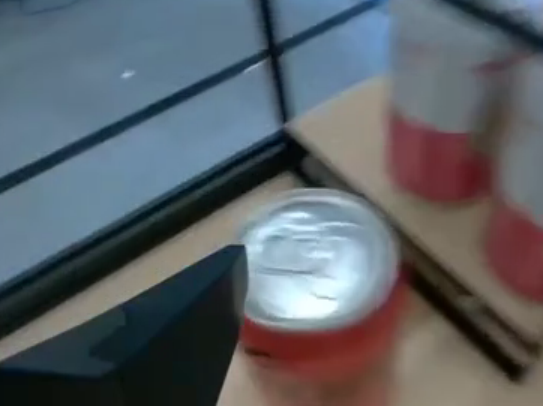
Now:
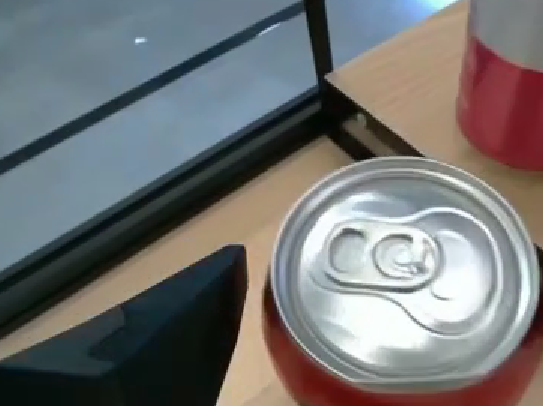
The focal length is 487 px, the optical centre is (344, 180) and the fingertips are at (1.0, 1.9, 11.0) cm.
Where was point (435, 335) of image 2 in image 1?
[327, 300]
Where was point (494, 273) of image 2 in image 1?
[365, 262]
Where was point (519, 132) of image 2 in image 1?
[428, 171]
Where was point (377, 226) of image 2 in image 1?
[295, 234]
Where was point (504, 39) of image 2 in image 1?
[409, 105]
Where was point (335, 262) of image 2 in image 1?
[266, 256]
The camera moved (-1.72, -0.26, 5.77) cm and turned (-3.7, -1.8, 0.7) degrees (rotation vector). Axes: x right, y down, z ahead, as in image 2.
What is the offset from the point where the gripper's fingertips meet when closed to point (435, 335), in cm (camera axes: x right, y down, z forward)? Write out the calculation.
Same point in image 1: (327, 300)
Lens distortion: small
Corrected for the turn = (327, 300) rotated by (3.7, 1.8, -0.7) degrees = (344, 267)
Parallax in x = 344 − 435 = -91 px
Pixels from centre = 344 − 344 = 0 px
Depth = (focal length × move right − pixels from centre × move ahead) / parallax = (487 × (-1.72) − 0 × 5.77) / (-91) = (-837.64 − 0) / (-91) = -837.64 / (-91) = 9.2 cm
Right of the camera = (x − centre x) × depth / focal length = (435 − 344) × 9.2 / 487 = 1.7 cm
Down from the camera = (y − centre y) × depth / focal length = (335 − 180) × 9.2 / 487 = 2.9 cm
From the fingertips = (right, down, depth) − fingertips = (1.7, 2.9, 9.2) − (1.0, 1.9, 11.0) = (0.7, 1.0, -1.8) cm
Between the fingers? yes
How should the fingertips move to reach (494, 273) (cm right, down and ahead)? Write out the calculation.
Same point in image 1: (365, 262)
Lens distortion: small
Corrected for the turn = (365, 262) rotated by (3.7, 1.8, -0.7) degrees = (381, 230)
Parallax in x = 381 − 494 = -113 px
Pixels from centre = 381 − 344 = 37 px
Depth = (focal length × move right − pixels from centre × move ahead) / parallax = (487 × (-1.72) − 37 × 5.77) / (-113) = (-837.64 − 213.49) / (-113) = -1051.13 / (-113) = 9.3 cm
Right of the camera = (x − centre x) × depth / focal length = (494 − 344) × 9.3 / 487 = 2.9 cm
Down from the camera = (y − centre y) × depth / focal length = (273 − 180) × 9.3 / 487 = 1.8 cm
From the fingertips = (right, down, depth) − fingertips = (2.9, 1.8, 9.3) − (1.0, 1.9, 11.0) = (1.9, -0.1, -1.7) cm
Between the fingers? yes
